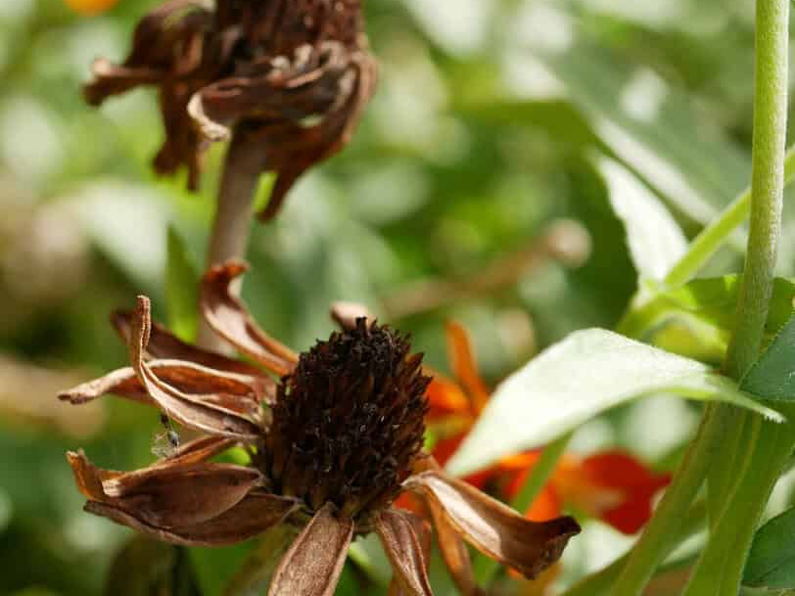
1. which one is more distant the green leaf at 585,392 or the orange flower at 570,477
the orange flower
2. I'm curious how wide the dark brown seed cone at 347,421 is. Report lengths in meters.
0.013 metres
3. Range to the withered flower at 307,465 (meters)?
0.183 metres
